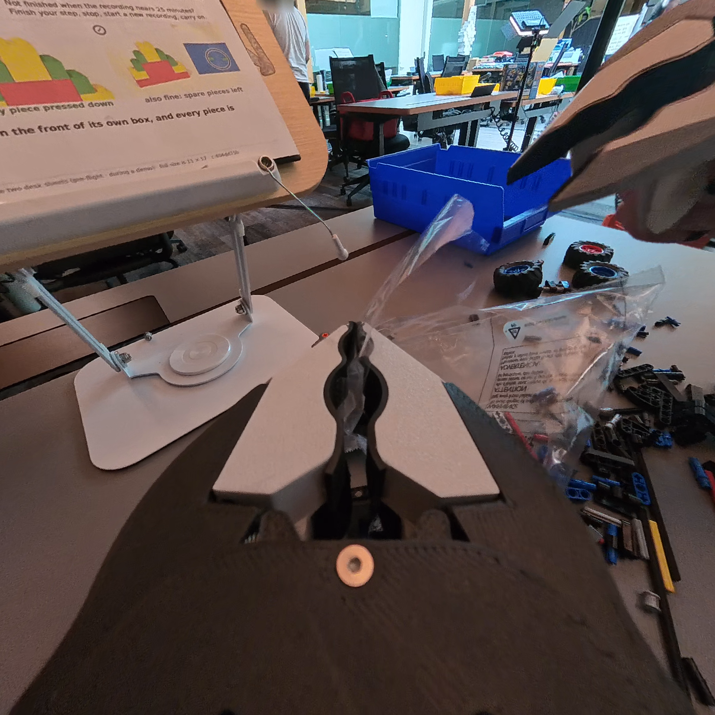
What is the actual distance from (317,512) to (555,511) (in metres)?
0.179

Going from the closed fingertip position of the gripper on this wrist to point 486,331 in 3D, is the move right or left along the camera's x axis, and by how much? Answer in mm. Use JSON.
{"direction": "right", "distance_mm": 141}

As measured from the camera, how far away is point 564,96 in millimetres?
2815

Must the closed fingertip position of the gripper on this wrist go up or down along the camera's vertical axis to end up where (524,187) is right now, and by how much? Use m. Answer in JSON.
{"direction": "up", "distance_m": 0.300}

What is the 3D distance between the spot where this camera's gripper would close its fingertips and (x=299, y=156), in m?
0.179

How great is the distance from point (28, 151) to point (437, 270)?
0.419 meters

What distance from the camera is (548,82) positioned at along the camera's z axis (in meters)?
2.693

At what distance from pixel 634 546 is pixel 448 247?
17.57 inches

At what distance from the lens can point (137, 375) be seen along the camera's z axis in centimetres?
30.7

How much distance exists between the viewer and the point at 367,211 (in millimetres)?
662

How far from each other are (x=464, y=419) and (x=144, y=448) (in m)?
0.273

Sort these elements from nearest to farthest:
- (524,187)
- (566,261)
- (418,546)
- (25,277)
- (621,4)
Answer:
1. (418,546)
2. (25,277)
3. (566,261)
4. (524,187)
5. (621,4)

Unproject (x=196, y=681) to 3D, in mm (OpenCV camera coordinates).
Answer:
(-21, 41, 38)

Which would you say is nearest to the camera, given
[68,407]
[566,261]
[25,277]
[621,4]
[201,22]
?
[25,277]

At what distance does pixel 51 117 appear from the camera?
0.177m

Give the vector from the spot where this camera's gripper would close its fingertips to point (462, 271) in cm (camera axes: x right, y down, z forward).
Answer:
(15.7, -11.3, 29.7)

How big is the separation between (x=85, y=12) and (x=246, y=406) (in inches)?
11.57

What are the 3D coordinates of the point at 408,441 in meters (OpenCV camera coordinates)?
(0.013, 0.021, 0.076)

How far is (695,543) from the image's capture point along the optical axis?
18.9 centimetres

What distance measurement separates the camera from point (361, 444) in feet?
0.800

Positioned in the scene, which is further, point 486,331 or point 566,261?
point 566,261

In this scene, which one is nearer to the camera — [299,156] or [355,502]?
[355,502]

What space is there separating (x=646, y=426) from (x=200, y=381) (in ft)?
1.288

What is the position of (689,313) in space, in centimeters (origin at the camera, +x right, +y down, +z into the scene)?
(39.2, -5.2, 35.4)

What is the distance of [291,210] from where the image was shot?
291.8 cm

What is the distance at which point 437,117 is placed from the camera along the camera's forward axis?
6.857ft

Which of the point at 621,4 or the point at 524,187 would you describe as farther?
the point at 621,4
